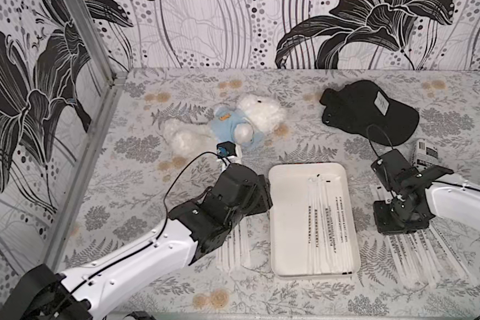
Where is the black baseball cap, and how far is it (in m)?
(362, 108), 1.074 m
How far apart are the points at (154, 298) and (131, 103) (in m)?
0.559
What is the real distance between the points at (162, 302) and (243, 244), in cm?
20.0
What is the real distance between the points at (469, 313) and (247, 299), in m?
0.449
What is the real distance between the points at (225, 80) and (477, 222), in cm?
83.8
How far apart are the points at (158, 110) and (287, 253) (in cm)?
55.1
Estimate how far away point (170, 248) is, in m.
0.548
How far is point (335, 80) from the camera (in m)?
1.229
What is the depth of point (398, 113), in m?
1.114
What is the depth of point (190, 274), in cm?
86.5
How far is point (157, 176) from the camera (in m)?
1.019
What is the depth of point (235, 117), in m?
1.018
